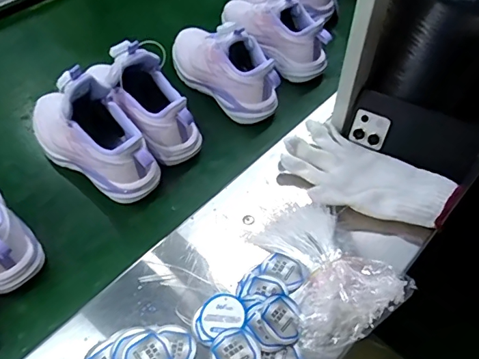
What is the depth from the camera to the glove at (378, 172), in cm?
56.6
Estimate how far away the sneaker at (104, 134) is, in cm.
56.1
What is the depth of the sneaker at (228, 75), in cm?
68.4
